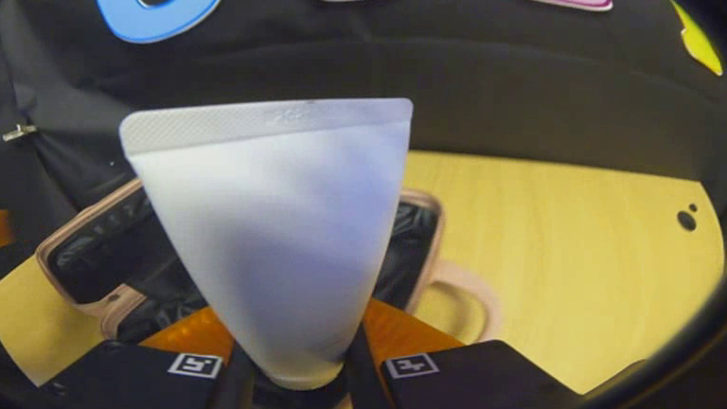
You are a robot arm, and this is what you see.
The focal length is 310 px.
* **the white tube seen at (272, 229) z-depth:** 5.5 centimeters.
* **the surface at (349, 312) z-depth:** 8.4 centimeters.
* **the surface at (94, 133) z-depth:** 47.4 centimeters.
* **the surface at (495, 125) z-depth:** 39.0 centimeters.
